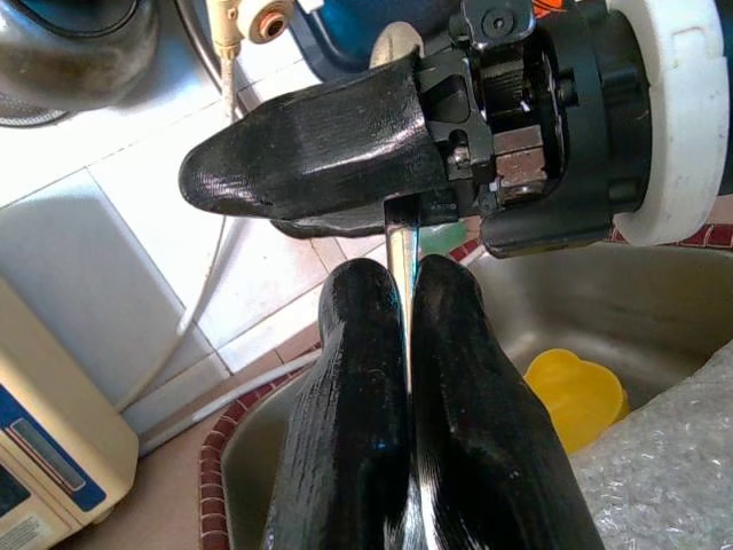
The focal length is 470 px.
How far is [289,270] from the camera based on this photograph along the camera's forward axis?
0.561 m

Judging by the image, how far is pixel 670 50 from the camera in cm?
8.0

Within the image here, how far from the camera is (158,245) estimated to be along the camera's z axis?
0.504 m

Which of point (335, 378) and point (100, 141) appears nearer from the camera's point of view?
point (335, 378)

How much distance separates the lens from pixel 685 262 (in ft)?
1.237

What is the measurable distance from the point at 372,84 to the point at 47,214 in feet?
1.622

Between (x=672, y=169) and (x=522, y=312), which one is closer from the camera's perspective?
(x=672, y=169)

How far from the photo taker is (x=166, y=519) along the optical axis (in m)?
0.347

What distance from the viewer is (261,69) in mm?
536

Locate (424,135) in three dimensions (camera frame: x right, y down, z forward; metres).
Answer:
(0.011, -0.028, 0.091)

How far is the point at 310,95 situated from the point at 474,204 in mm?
47

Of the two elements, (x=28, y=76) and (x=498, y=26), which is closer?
(x=498, y=26)

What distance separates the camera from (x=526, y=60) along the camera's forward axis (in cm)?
10.0

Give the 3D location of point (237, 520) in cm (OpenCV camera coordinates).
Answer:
(-9.9, 18.4, 34.8)

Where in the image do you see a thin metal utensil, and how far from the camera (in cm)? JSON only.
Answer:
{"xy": [400, 243], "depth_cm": 10.8}

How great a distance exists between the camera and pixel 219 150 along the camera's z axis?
0.109 meters

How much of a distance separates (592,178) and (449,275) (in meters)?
0.035

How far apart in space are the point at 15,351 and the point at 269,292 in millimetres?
260
